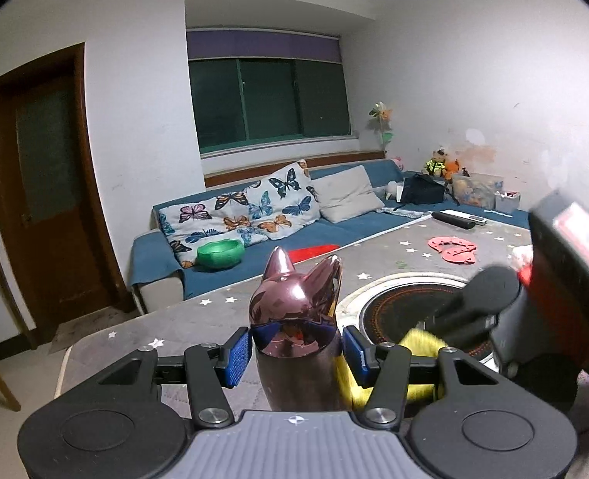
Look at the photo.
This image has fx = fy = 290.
green bowl position in the image:
220,254
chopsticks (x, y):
No chopsticks in view.
range to the round inset burner:
0.419 m.
grey star-patterned table cover pixel:
373,258
dist pixel 240,205 to pixel 362,355:
1.829 m.
the shiny purple cat-shaped container z-depth:
0.129 m.
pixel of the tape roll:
No tape roll visible.
